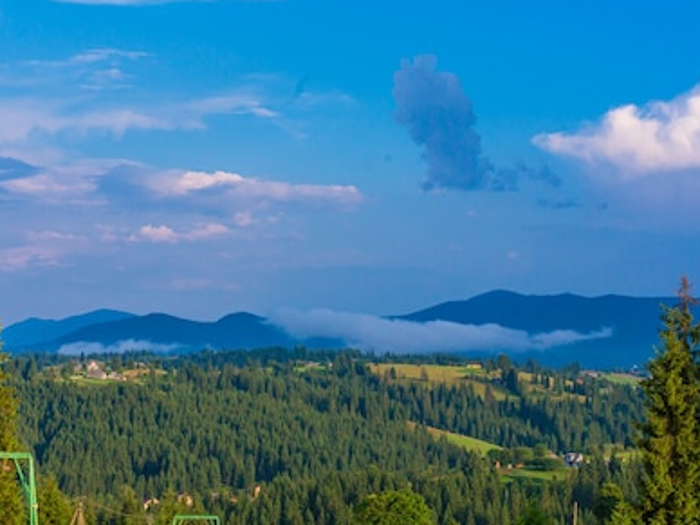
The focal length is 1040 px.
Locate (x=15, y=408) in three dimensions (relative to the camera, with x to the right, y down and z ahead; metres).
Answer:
(-18.69, 8.17, 58.43)

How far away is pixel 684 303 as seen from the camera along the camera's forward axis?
42.2 m

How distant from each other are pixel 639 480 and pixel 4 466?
3502 cm

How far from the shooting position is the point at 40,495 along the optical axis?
74102 mm

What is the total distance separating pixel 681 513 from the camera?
36931 mm

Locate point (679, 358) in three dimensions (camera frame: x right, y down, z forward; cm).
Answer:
(1265, 367, 3944)

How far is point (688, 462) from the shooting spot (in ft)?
124

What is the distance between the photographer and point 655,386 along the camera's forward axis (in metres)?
39.2

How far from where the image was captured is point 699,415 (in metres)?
39.5

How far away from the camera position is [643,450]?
1504 inches

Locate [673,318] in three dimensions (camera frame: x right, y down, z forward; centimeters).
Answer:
(1281, 221, 4064)

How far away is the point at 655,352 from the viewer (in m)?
39.9

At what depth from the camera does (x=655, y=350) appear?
3990 cm
